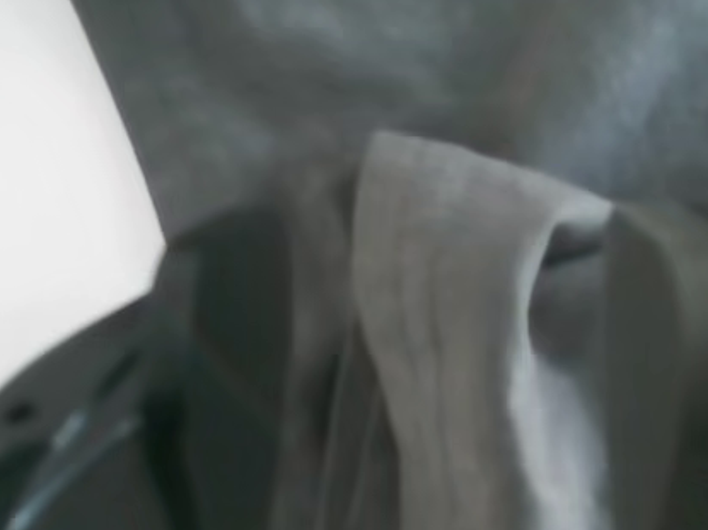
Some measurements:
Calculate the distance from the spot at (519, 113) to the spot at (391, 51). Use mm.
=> Around 25 mm.
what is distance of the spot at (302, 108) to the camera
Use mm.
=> Around 165 mm.
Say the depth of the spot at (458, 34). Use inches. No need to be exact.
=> Around 7 in.
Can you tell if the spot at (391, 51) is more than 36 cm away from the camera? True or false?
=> False.
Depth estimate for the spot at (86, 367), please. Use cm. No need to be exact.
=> Around 9 cm.
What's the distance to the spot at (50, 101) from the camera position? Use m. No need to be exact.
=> Around 0.18 m.
